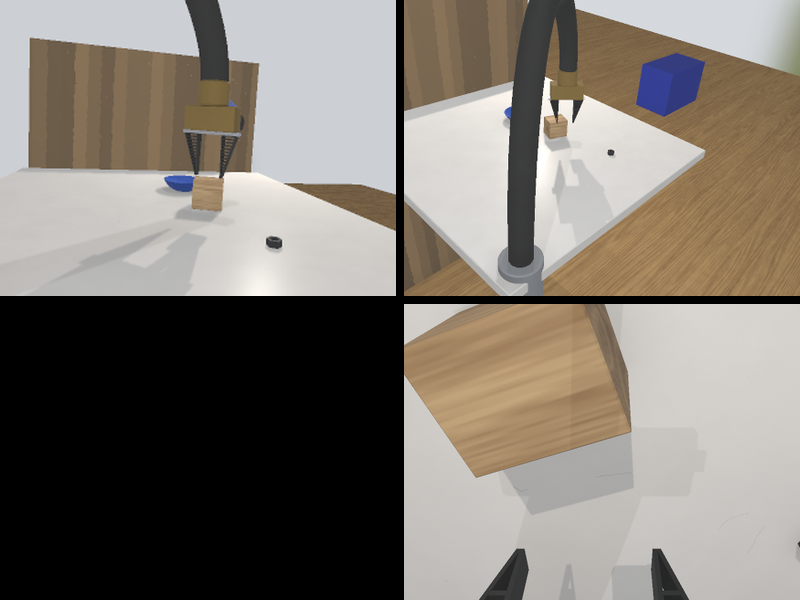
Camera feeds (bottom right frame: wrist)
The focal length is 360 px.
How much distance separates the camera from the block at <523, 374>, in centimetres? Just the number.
11.0

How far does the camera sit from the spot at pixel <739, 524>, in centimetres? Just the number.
21.8

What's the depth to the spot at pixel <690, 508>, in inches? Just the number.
8.3

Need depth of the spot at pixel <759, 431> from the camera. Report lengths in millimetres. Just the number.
182

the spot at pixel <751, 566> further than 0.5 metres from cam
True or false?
False

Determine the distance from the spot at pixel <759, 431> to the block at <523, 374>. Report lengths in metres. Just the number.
0.127

